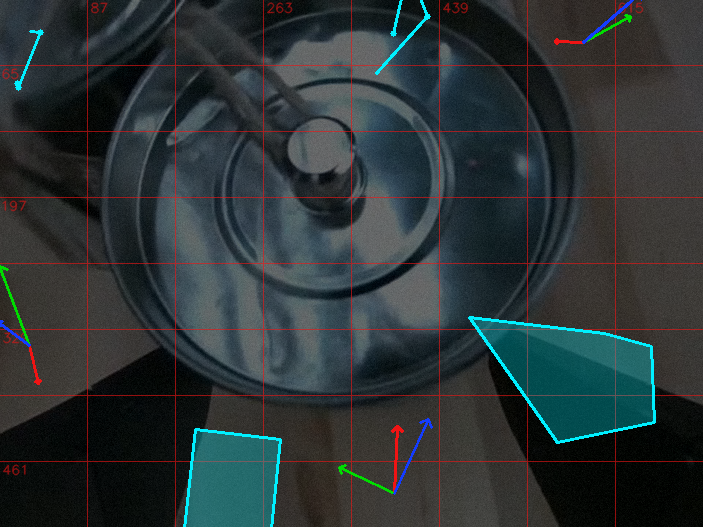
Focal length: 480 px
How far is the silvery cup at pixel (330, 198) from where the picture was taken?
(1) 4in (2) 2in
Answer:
1
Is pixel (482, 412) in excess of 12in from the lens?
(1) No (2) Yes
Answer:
1
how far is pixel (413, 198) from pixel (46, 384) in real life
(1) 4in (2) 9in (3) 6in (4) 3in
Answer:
3
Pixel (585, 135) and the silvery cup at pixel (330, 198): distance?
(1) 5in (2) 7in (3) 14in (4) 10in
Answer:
1
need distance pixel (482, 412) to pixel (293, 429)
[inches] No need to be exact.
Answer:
2in
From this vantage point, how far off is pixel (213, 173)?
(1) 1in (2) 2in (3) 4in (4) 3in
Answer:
3
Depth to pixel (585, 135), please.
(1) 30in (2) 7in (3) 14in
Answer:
2
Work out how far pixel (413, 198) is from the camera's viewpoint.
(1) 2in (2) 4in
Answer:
2
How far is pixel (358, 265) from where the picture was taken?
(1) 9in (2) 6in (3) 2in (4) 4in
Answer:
4
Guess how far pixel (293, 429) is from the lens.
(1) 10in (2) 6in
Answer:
2
